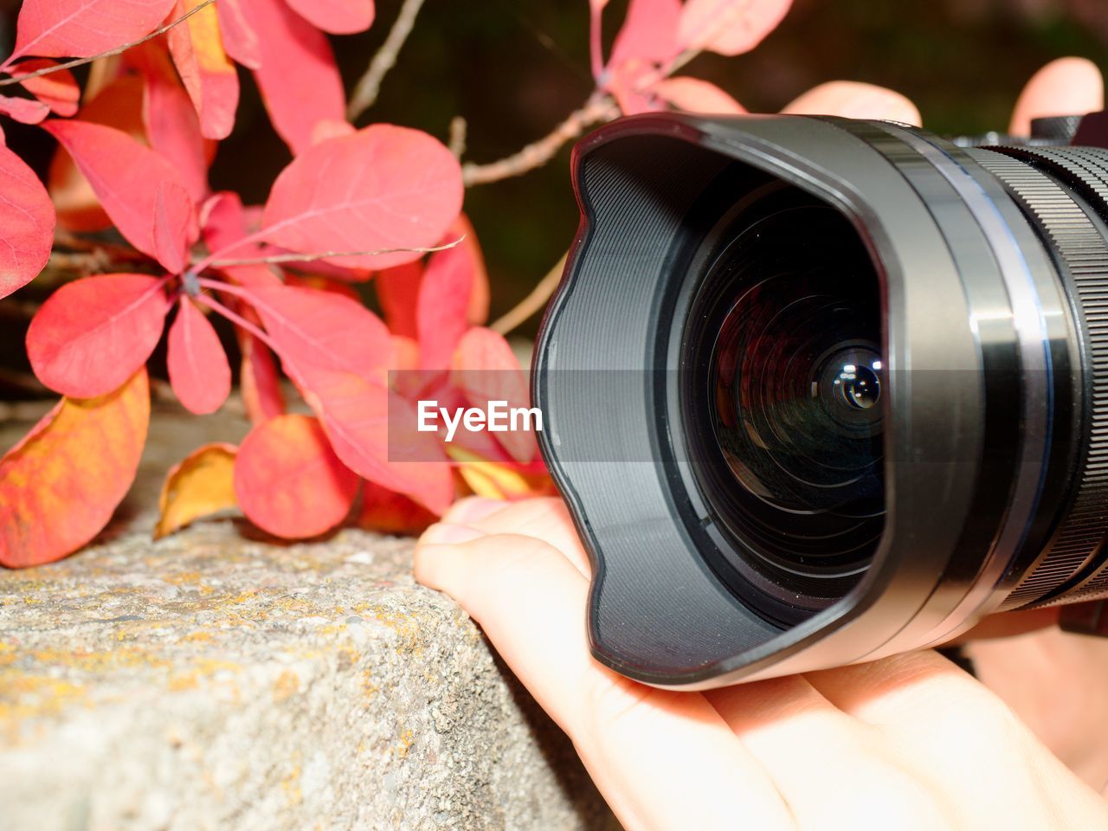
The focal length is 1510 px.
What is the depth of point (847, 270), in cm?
21.2
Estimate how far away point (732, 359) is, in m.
0.228
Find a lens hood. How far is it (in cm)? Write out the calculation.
Position in the image: (935, 392)
Endpoints: (669, 685), (930, 135)
Apparent span = sqrt((930 - 669)**2 + (685 - 135)**2) = 609 px
Real span ~ 7.9 cm
Depth = focal length * real span / apparent span = 1510 * 7.9 / 609 = 19.6 cm
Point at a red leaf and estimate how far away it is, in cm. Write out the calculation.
Position in the image: (366, 195)
Endpoints: (264, 217), (461, 177)
Apparent span = sqrt((461 - 264)**2 + (217 - 177)**2) = 201 px
Real span ~ 3.0 cm
Depth = focal length * real span / apparent span = 1510 * 3.0 / 201 = 22.5 cm
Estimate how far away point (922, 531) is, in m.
0.183
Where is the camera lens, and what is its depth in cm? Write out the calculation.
Position in the image: (789, 396)
Endpoints: (776, 190), (806, 606)
Apparent span = sqrt((806 - 776)**2 + (606 - 190)**2) = 417 px
Real span ~ 6.1 cm
Depth = focal length * real span / apparent span = 1510 * 6.1 / 417 = 22.1 cm
